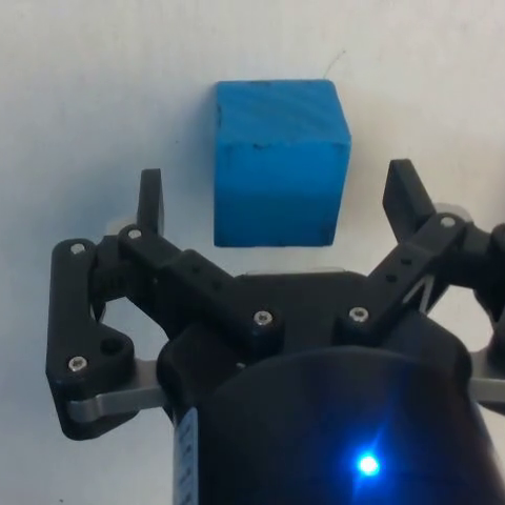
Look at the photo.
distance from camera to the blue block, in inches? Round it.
9 in from the camera.
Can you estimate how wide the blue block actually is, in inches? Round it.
The blue block: about 2 in.
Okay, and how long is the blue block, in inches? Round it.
It's about 3 in long.
